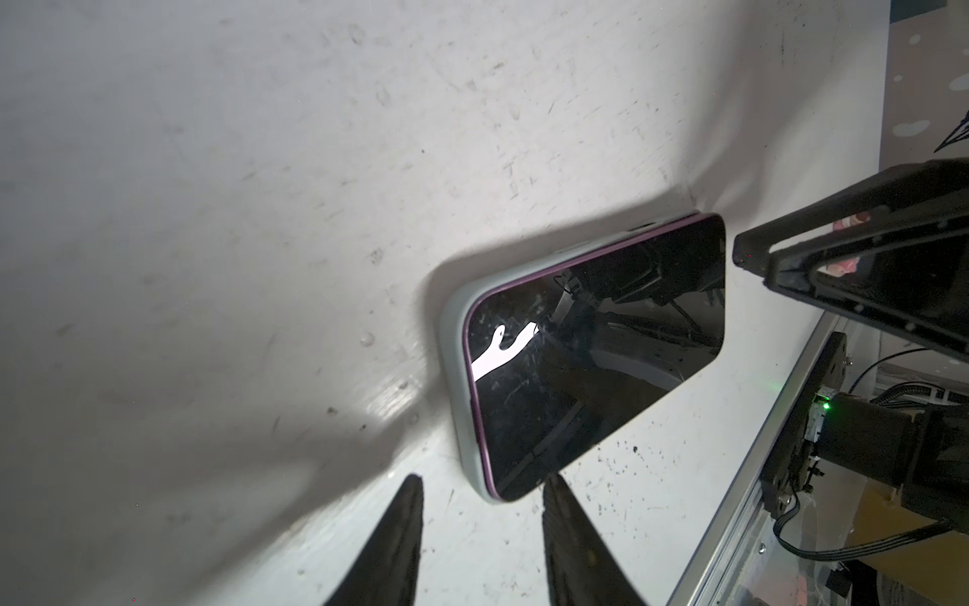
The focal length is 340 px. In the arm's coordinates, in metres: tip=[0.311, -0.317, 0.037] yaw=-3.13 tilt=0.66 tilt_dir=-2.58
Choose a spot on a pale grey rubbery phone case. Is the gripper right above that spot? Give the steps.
Pale grey rubbery phone case: at (462, 304)
Going straight down, the gripper lands at: (440, 451)
Error right in the image ≈ 0.003 m
Error up in the image ≈ 0.048 m
Image right, in the arm's axes = (cos(yaw), sin(yaw)) = (cos(-3.13), sin(-3.13)) = (-1.000, -0.012)
Image up, in the arm's axes = (-sin(yaw), cos(yaw)) = (0.012, -1.000)
Move = error right × image right + error up × image up = 0.003 × (-1.000, -0.012) + 0.048 × (0.012, -1.000) = (-0.002, -0.048) m
Goal = tip + move = (0.311, -0.317) + (-0.002, -0.048) = (0.309, -0.365) m
Distance to move = √((-0.002)² + (-0.048)²) = 0.048 m
Lined up (within 0.02 m)? 0.048 ≥ 0.02, so no
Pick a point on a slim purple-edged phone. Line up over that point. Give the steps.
Slim purple-edged phone: at (573, 337)
Going straight down, the gripper lands at: (440, 451)
Error right in the image ≈ 0.044 m
Error up in the image ≈ 0.033 m
Image right, in the arm's axes = (cos(yaw), sin(yaw)) = (cos(-3.13), sin(-3.13)) = (-1.000, -0.012)
Image up, in the arm's axes = (-sin(yaw), cos(yaw)) = (0.012, -1.000)
Move = error right × image right + error up × image up = 0.044 × (-1.000, -0.012) + 0.033 × (0.012, -1.000) = (-0.044, -0.034) m
Goal = tip + move = (0.311, -0.317) + (-0.044, -0.034) = (0.267, -0.351) m
Distance to move = √((-0.044)² + (-0.034)²) = 0.056 m
Lined up already (within 0.02 m)? 0.056 ≥ 0.02, so no
